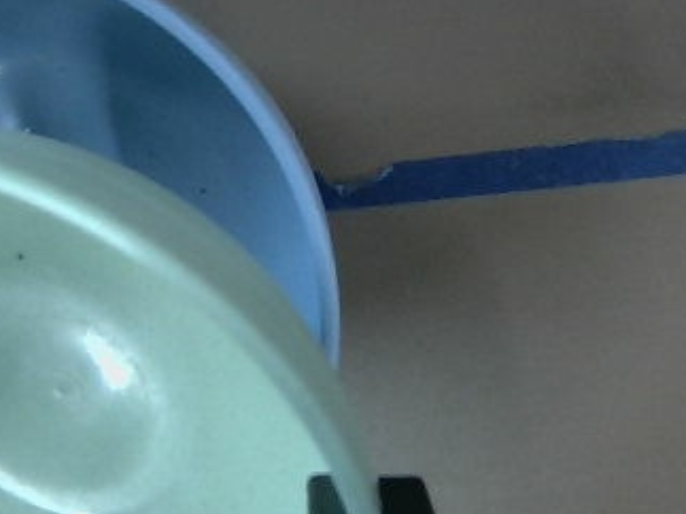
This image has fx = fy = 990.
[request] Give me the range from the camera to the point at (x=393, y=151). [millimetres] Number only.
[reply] 224
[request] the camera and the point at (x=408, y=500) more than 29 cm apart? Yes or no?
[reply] No
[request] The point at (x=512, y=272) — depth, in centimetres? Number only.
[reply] 22.9
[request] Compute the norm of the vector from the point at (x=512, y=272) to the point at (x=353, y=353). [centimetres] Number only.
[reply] 4.3
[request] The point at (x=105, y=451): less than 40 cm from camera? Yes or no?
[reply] Yes
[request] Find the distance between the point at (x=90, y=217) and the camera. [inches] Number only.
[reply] 4.8
